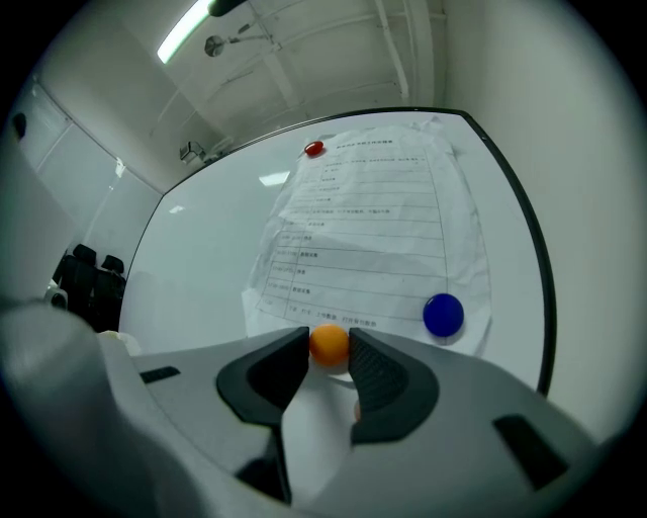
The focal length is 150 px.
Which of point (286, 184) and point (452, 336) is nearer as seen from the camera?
point (452, 336)

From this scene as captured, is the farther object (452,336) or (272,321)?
(272,321)

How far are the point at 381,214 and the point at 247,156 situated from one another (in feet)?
1.044

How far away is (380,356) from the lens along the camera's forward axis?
6.4 cm

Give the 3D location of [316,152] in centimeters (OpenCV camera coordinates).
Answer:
(-1.3, -15.0, 19.3)

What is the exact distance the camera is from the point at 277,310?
0.124m

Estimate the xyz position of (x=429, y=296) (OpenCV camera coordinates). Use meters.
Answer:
(0.074, 0.029, 0.096)

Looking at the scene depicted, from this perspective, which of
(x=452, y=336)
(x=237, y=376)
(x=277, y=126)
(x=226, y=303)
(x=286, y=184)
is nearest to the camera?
(x=237, y=376)

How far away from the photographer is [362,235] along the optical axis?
129 millimetres

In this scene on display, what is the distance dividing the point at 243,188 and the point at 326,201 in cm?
15.8

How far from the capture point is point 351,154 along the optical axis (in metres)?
0.173

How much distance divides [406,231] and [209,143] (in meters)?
3.397

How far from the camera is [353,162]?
0.544ft

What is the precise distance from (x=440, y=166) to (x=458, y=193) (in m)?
0.041

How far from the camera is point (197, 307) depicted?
15.9 centimetres

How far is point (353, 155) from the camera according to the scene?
6.73 inches

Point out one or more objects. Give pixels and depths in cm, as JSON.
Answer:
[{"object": "red magnet", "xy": [313, 149], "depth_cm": 19.3}, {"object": "orange magnet", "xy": [329, 345], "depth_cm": 10.8}, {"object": "blue magnet", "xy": [443, 314], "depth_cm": 8.3}, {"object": "printed paper sheet", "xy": [373, 232], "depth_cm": 12.7}]

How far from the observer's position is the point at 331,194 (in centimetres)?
15.6
